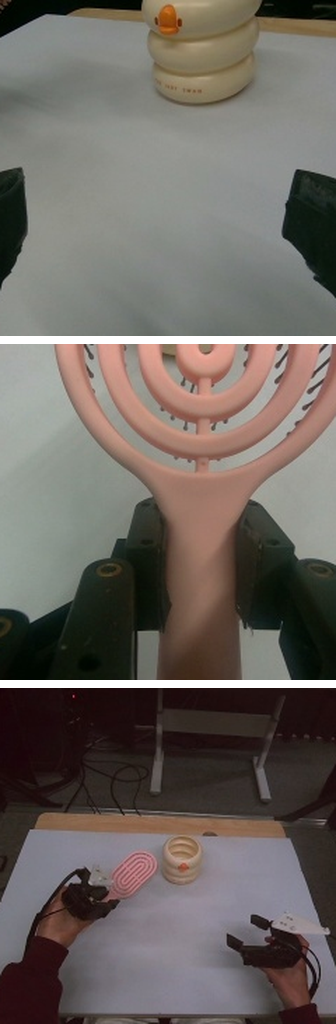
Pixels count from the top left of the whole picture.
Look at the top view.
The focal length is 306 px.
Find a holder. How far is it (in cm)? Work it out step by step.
Position in the image: (202, 53)
Endpoints: (150, 52), (252, 52)
Apparent span = 252 - 150 = 102 px
Actual span: about 9.0 cm
Depth = focal length * actual span / apparent span = 306 * 9.0 / 102 = 27.0 cm
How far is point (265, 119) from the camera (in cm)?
26.0
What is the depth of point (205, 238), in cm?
19.1
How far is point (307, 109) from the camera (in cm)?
25.8
